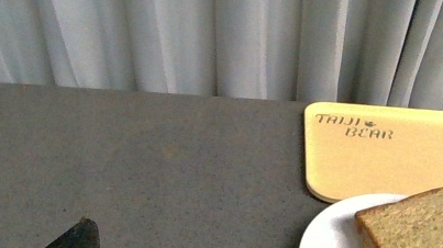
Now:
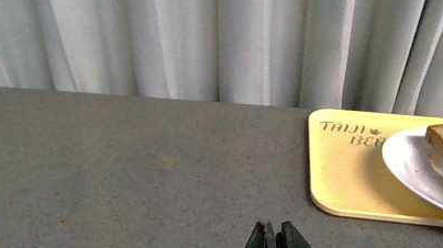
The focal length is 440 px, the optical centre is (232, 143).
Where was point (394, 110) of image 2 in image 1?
[388, 101]
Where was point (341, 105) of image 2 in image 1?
[337, 98]
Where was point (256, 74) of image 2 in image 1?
[253, 68]
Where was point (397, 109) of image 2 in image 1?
[392, 100]
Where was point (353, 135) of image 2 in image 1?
[348, 127]
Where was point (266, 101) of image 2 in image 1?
[263, 94]
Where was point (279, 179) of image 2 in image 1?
[275, 169]
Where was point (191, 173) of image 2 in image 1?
[190, 165]
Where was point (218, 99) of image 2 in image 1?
[216, 92]
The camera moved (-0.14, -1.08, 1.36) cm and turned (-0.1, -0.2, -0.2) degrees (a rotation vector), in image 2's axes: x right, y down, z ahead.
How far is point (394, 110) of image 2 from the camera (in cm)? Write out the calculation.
In image 1: (388, 101)
Lens distortion: small
Without the rotation = (388, 101) rotated by (0.1, 0.2, 0.2) degrees = (390, 101)
Disparity in y = 101 - 110 = -9 px, too small to triangulate
Estimated depth ≈ 68.1 cm
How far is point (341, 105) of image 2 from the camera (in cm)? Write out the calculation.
In image 1: (337, 98)
Lens distortion: small
Without the rotation = (337, 98) rotated by (0.1, 0.2, 0.2) degrees = (339, 98)
Disparity in y = 98 - 105 = -7 px, too small to triangulate
Estimated depth ≈ 69.3 cm
